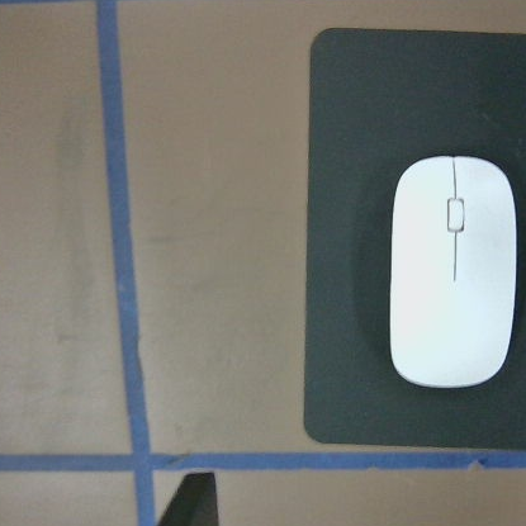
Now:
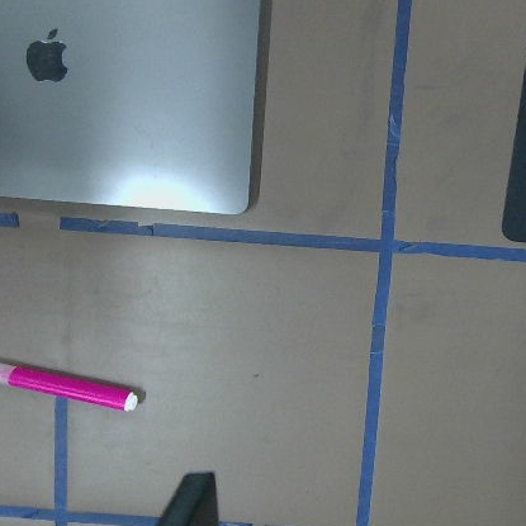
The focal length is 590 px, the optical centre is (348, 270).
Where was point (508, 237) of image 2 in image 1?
[315, 438]
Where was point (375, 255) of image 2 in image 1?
[128, 475]
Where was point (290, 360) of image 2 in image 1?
out of view
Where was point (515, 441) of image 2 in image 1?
out of view
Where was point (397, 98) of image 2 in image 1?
[124, 258]
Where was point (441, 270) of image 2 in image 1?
[225, 490]
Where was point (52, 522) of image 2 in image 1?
out of view
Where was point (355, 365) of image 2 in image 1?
out of view
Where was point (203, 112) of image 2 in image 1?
out of view
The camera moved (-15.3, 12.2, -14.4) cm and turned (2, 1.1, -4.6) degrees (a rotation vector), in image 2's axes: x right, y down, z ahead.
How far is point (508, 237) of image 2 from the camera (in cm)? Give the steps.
In image 1: (315, 438)
Lens distortion: small
Corrected for the turn = (315, 438) rotated by (-2, -1.1, 4.6) degrees = (289, 457)
Disparity in y = 457 - 237 = 220 px
Pixels from centre = 457 - 270 = 187 px
Depth = (focal length · move down - pixels from centre · move ahead) / disparity = (590 · 12.2 - 187 · (-14.4)) / 220 = (7198 - (-2692.8)) / 220 = 9890.8 / 220 = 45.0 cm
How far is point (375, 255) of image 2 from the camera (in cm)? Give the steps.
In image 1: (128, 475)
Lens distortion: small
Corrected for the turn = (128, 475) rotated by (-2, -1.1, 4.6) degrees = (95, 481)
Disparity in x = 95 - 375 = -280 px
Pixels from centre = 95 - 348 = -253 px
Depth = (focal length · move right - pixels from centre · move ahead) / disparity = (590 · (-15.3) - (-253) · (-14.4)) / (-280) = (-9027 - 3643.2) / (-280) = -12670.2 / (-280) = 45.3 cm
